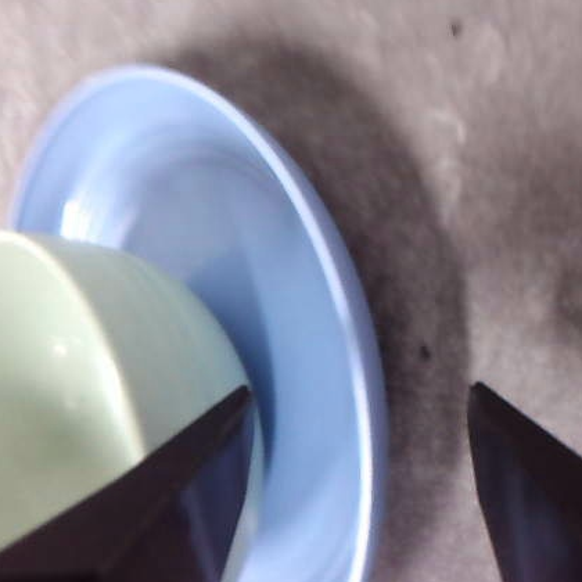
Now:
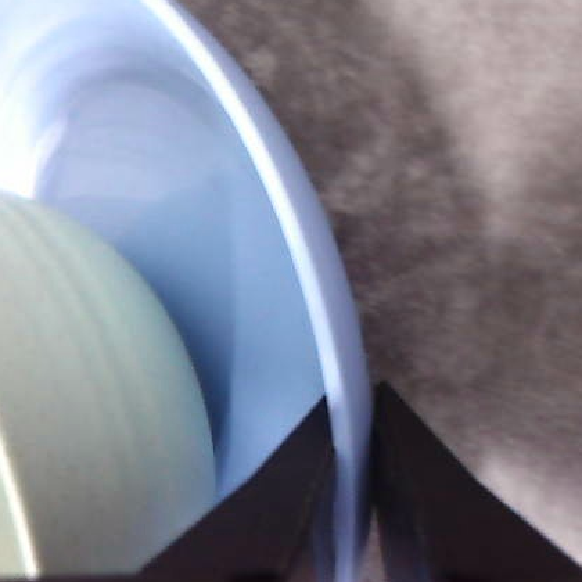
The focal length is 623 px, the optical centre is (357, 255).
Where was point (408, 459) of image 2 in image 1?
on the gripper
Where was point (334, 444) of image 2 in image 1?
on the gripper
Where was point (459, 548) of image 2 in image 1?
on the gripper
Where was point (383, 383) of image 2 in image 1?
on the gripper
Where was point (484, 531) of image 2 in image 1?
on the gripper
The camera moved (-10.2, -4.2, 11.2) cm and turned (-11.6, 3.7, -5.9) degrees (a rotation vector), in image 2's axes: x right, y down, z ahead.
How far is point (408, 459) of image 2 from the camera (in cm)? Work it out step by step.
Match in image 1: it moves with the camera, so can't triangulate
Depth by eye ≈ 9.0 cm
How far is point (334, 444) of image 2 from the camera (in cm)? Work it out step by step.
Match in image 1: it moves with the camera, so can't triangulate
Depth by eye ≈ 9.7 cm
